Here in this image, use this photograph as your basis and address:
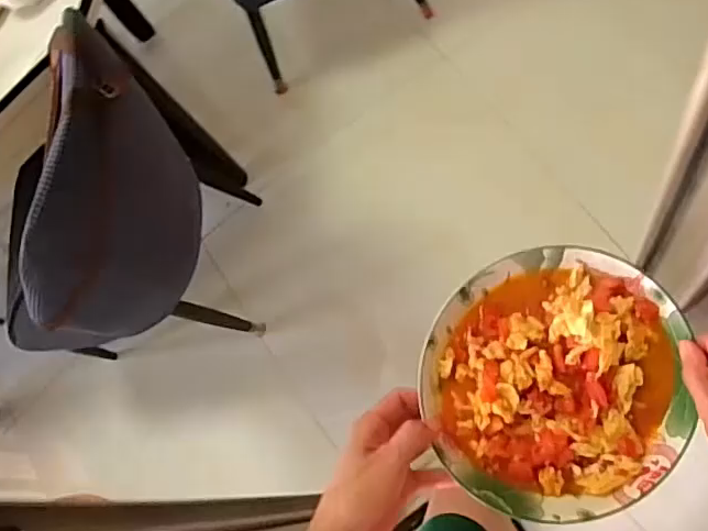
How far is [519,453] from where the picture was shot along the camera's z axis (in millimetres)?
463

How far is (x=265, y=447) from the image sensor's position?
5.921 ft

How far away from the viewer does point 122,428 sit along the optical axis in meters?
1.823

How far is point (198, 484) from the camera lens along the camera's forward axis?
1859mm

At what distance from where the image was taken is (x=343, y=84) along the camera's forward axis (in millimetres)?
1845

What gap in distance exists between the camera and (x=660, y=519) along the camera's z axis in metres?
1.346
